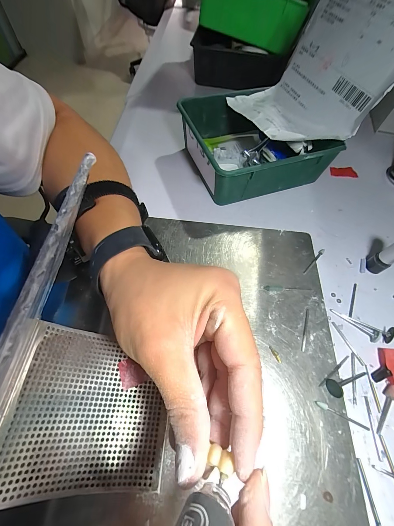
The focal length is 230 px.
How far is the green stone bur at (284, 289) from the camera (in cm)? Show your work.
Edge pixels: (262, 287), (312, 290)
True size ≈ 5.4 cm
Size in the image = sqrt((312 - 262)^2 + (290 - 287)^2) = 50 px
Depth = focal length * true size / size in the image = 230 * 5.4 / 50 = 24.8 cm
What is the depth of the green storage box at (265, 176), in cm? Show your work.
Edge pixels: (185, 147), (346, 147)
True size ≈ 22.0 cm
Size in the image = 346 - 185 = 161 px
Depth = focal length * true size / size in the image = 230 * 22.0 / 161 = 31.4 cm
